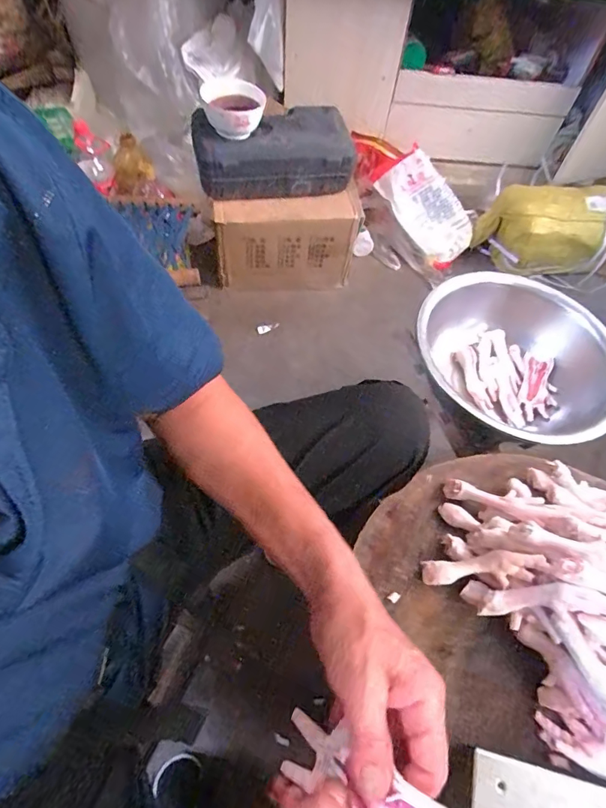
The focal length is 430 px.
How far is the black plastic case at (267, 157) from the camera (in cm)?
94.2
